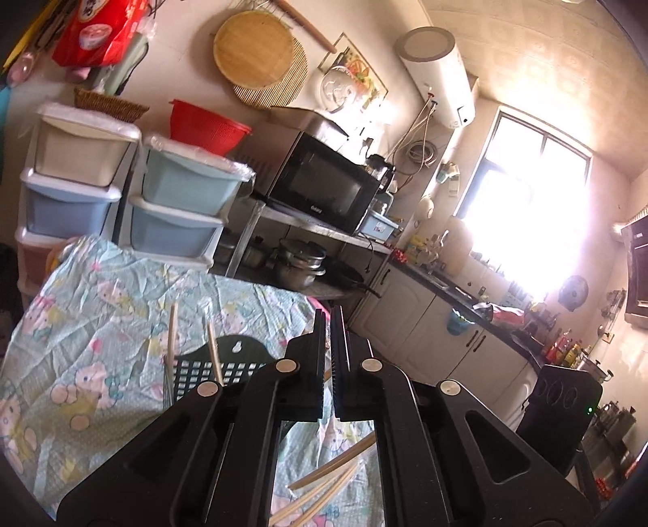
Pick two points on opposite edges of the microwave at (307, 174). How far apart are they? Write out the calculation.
True size ≈ 25.9 cm
Edge pixels: (289, 208), (325, 143)
Size in the image = √((325 - 289)² + (208 - 143)²) = 74 px
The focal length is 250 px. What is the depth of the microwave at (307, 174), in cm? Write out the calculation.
Distance from the camera = focal length · true size / size in the image = 250 · 25.9 / 74 = 87.5 cm
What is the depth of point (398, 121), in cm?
162.7
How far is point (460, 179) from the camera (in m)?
1.94
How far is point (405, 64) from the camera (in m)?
1.22
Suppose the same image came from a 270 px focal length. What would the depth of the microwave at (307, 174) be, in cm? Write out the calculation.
Distance from the camera = focal length · true size / size in the image = 270 · 25.9 / 74 = 94.5 cm
